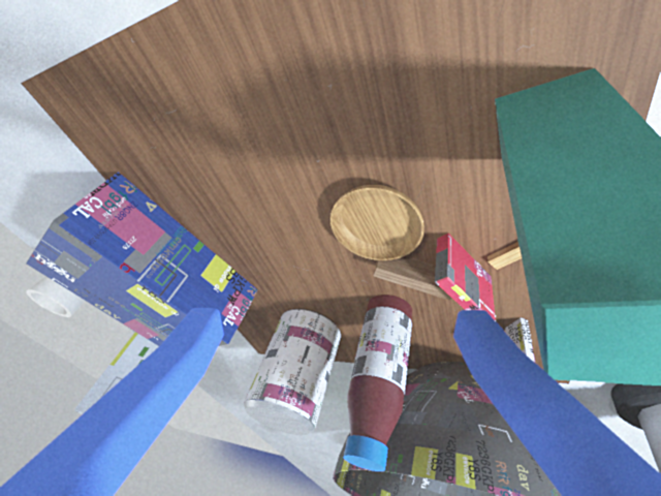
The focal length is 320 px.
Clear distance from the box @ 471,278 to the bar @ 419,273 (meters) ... 0.010 meters
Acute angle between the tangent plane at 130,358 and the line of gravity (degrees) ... 0°
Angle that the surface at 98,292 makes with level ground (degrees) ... 0°
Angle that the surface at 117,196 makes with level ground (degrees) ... 90°
